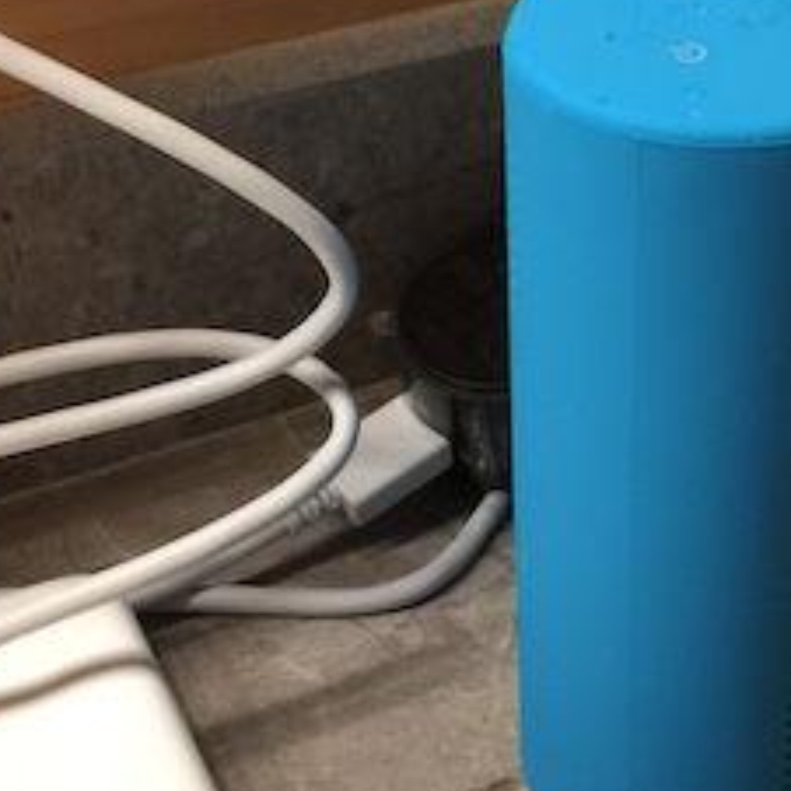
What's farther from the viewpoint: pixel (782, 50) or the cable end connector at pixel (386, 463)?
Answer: the cable end connector at pixel (386, 463)
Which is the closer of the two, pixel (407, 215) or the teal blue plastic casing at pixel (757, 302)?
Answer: the teal blue plastic casing at pixel (757, 302)
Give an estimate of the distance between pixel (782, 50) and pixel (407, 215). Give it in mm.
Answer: 170 millimetres
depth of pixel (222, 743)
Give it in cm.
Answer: 47.9 centimetres
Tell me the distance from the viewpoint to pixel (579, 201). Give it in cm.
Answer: 38.1 centimetres
